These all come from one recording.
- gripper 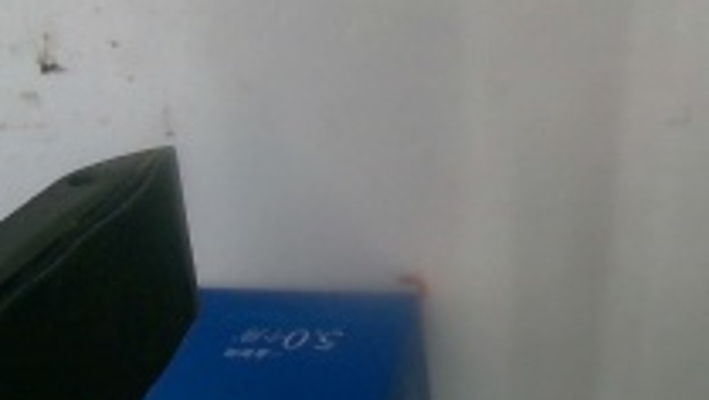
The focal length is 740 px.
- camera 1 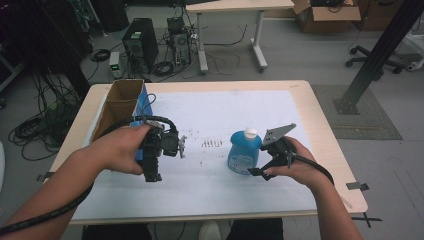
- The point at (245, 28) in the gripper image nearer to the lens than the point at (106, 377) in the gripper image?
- No
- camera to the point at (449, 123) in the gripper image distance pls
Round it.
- The point at (449, 123) in the gripper image sits about 0.22 m away.
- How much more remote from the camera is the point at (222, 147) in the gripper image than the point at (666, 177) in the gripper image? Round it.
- That's about 0.03 m.
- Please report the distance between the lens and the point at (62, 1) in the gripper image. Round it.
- 0.24 m from the camera.
